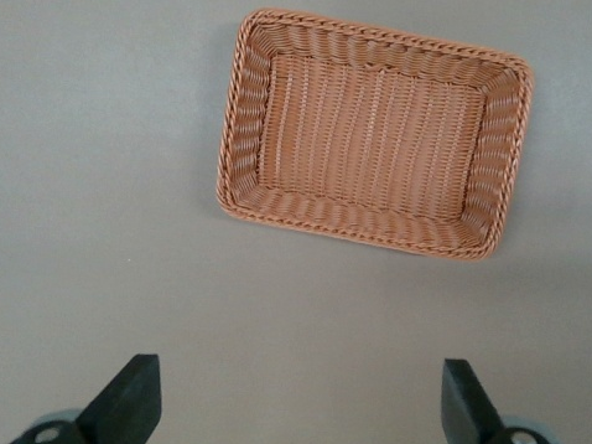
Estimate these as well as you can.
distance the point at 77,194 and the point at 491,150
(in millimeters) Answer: About 540 millimeters.
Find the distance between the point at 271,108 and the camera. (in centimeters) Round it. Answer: I'd estimate 62 centimeters.
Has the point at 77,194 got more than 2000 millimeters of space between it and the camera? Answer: nope
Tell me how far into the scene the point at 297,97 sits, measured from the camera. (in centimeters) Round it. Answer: Estimated at 61 centimeters.
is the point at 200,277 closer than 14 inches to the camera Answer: nope
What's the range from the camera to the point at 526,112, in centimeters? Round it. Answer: Close to 52 centimeters.
